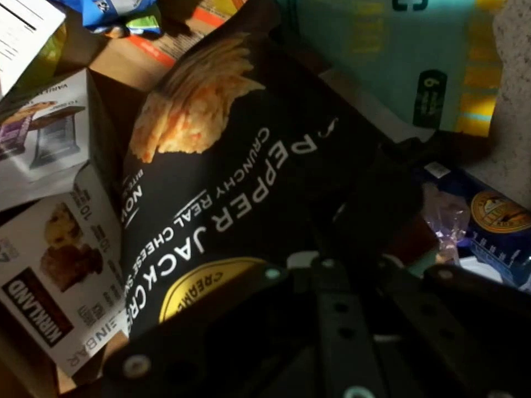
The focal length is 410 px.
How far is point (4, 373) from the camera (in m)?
0.355
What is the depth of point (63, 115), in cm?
31.0
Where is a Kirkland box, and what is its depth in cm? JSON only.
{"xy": [52, 276], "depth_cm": 23.5}
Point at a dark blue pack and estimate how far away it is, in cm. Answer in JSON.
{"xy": [511, 232], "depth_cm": 54.6}
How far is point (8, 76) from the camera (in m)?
0.343
